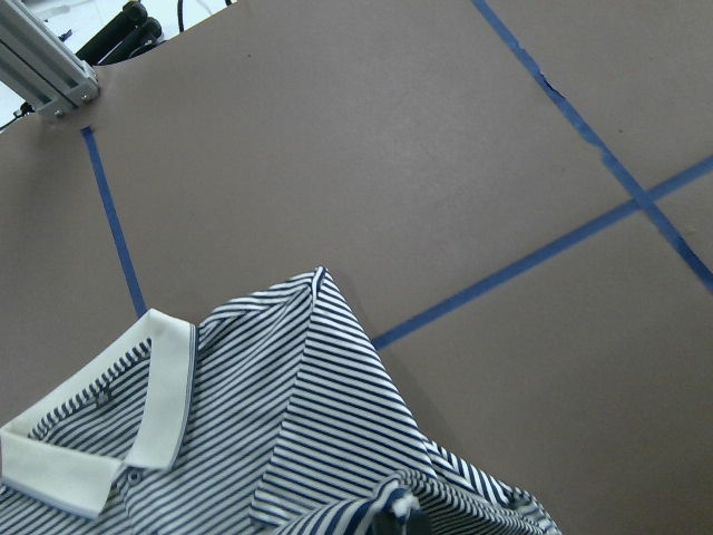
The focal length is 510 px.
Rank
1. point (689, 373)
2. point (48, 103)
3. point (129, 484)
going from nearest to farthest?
point (689, 373) → point (129, 484) → point (48, 103)

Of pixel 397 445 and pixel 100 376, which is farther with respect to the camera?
pixel 100 376

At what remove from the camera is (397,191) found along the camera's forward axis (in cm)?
41.1

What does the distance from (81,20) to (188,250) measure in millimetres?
534

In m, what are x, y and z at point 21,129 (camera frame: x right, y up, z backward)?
(-0.347, 0.140, -0.529)

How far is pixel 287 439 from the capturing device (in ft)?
1.14

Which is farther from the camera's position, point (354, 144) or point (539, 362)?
point (354, 144)

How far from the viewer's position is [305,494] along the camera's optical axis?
0.33m

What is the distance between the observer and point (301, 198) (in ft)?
1.41

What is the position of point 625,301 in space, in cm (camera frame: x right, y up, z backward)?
(17.8, -2.4, -34.2)

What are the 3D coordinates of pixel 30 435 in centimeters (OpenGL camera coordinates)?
(-25.6, -13.2, -40.1)

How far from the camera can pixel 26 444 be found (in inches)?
15.49

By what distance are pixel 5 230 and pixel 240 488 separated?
1.136 ft

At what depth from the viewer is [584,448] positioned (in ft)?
1.04

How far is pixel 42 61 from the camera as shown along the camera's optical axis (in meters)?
0.47

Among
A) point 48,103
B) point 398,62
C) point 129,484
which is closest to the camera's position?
point 129,484

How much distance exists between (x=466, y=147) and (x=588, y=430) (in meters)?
0.22

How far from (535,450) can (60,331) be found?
0.38 m

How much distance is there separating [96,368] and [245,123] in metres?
0.24

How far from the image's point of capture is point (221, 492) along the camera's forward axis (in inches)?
13.67

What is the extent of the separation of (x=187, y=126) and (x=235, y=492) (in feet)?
1.06

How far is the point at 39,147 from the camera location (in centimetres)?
51.6
